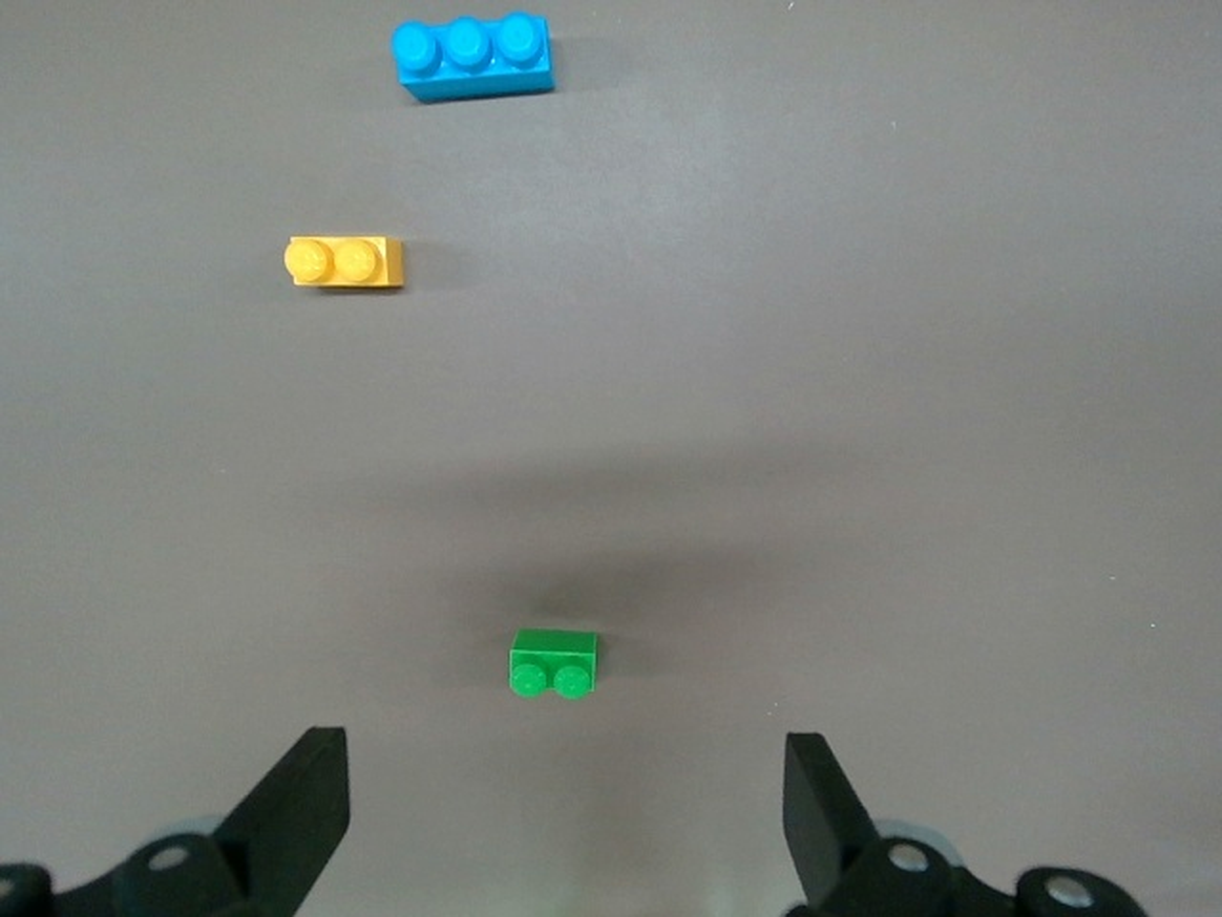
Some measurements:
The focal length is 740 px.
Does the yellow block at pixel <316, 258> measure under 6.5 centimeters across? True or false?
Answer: True
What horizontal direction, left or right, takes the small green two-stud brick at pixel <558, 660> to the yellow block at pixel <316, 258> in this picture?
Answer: Left
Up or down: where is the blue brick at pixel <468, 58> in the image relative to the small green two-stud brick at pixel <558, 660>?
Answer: Up
